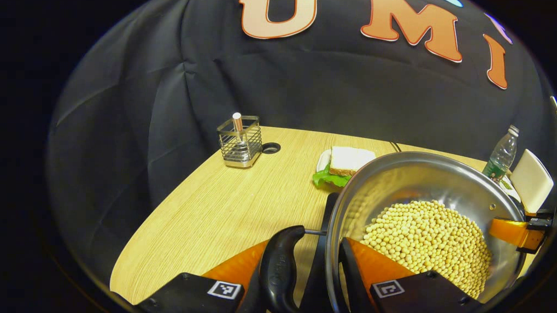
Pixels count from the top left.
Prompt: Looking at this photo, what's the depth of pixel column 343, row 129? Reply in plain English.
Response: About 53.4 cm from the camera.

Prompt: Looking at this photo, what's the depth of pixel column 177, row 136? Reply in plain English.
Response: About 59.8 cm from the camera.

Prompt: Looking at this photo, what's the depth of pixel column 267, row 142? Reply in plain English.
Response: About 50.8 cm from the camera.

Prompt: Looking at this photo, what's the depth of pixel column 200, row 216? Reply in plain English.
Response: About 28.3 cm from the camera.

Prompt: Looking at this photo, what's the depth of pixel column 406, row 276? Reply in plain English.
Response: About 5.0 cm from the camera.

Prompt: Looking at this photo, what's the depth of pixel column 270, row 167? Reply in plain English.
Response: About 40.2 cm from the camera.

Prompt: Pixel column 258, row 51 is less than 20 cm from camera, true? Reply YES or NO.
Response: NO

